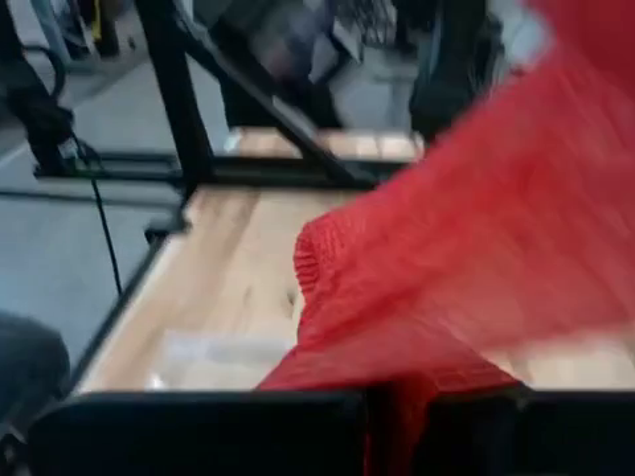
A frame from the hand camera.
the surface at x=238, y=372 compared to the surface at x=423, y=419, nearer ... surface at x=423, y=419
the surface at x=48, y=109 compared to the surface at x=569, y=353, nearer ... surface at x=569, y=353
the surface at x=584, y=364 compared to the surface at x=218, y=277, nearer ... surface at x=584, y=364
depth reading for the surface at x=234, y=362 (centimetres) ... 41.0
straight-line distance the surface at x=238, y=372 to the surface at x=218, y=277 (centimetres) ... 13.2
